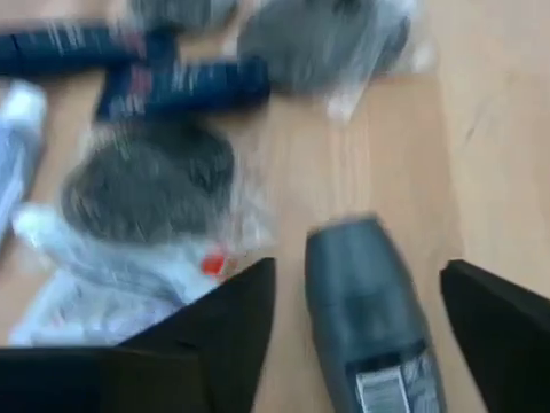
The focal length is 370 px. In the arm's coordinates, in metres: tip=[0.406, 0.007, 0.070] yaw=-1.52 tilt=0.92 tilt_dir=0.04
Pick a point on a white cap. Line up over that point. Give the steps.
White cap: at (23, 109)
Where the gripper would land: (350, 295)
Offset right in the picture ≈ -0.172 m
Offset up in the picture ≈ 0.107 m
Picture right, in the arm's axes = (cos(yaw), sin(yaw)) = (cos(-1.52), sin(-1.52)) = (0.051, -0.999)
Picture up, in the arm's axes = (-sin(yaw), cos(yaw)) = (0.999, 0.051)
Move = offset right × picture right + offset up × picture up = -0.172 × (0.051, -0.999) + 0.107 × (0.999, 0.051) = (0.098, 0.177) m
Target = tip + move = (0.406, 0.007) + (0.098, 0.177) = (0.504, 0.184) m
Distance to move = √(0.098² + 0.177²) = 0.202 m
Already lined up (within 0.02 m)? 0.202 ≥ 0.02, so no
